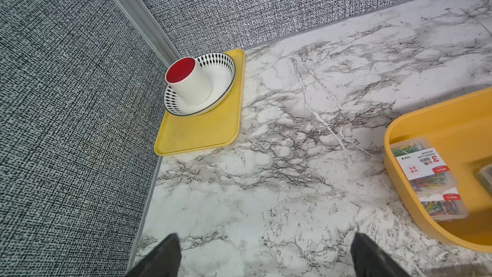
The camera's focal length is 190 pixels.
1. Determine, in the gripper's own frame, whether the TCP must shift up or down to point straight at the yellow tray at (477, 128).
down
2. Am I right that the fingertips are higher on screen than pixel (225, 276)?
yes
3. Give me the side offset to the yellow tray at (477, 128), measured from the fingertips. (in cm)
32.4 to the right
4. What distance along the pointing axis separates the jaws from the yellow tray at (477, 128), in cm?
20.1
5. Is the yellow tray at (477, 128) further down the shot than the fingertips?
no
